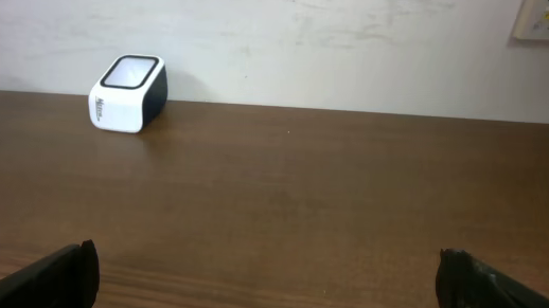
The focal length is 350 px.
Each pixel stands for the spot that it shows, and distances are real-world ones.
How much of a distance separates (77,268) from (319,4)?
0.539m

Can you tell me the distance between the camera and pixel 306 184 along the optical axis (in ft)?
1.405

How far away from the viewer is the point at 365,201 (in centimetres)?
40.5

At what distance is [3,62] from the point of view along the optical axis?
62.4cm

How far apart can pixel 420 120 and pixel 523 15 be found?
0.211 m

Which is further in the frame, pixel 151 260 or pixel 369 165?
pixel 369 165

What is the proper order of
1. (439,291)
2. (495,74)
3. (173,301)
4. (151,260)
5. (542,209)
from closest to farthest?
(439,291)
(173,301)
(151,260)
(542,209)
(495,74)

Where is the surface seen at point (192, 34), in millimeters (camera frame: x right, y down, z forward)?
(-141, -205, 576)

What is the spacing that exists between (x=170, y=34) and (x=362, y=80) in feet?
1.127

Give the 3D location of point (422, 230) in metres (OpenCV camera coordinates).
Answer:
(0.153, 0.079, 0.367)

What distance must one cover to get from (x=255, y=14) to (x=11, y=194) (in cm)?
42.5

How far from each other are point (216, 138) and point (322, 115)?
199 millimetres

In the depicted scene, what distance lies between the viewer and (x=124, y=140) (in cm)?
50.3

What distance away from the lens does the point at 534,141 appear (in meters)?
0.557

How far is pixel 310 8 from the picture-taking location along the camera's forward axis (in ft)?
1.784

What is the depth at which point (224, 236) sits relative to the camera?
34.4 centimetres

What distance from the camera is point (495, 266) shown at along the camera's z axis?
330 mm

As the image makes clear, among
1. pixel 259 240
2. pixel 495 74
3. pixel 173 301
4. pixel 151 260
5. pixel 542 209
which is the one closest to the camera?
pixel 173 301

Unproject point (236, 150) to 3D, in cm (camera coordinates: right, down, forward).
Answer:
(-5.4, -0.5, 48.9)

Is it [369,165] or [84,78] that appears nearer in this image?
[369,165]

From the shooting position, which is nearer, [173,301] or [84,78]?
[173,301]

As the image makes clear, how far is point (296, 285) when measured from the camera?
0.300 m

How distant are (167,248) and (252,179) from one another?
141 mm
